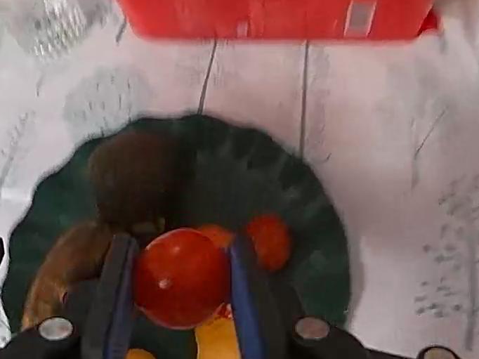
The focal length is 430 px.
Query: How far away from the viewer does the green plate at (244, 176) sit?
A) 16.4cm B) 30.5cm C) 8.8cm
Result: B
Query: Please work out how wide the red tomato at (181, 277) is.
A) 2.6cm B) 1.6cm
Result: A
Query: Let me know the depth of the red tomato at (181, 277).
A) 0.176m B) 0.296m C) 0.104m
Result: C
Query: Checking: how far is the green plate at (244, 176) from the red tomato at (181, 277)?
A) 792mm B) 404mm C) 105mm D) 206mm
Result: D
